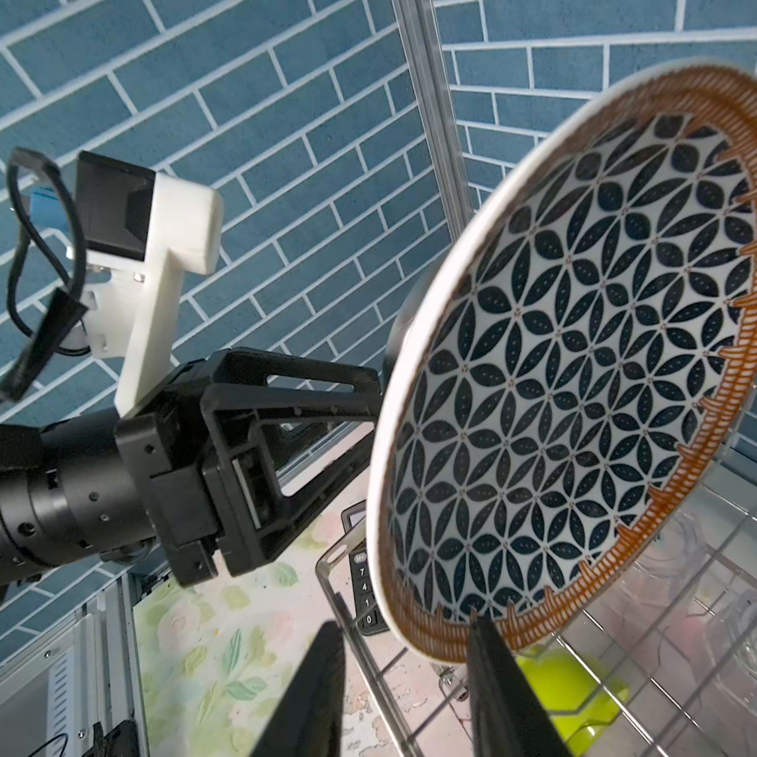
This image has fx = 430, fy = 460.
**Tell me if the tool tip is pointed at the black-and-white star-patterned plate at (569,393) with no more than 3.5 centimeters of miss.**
No.

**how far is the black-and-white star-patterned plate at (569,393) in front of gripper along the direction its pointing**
0.105 meters along the approach axis.

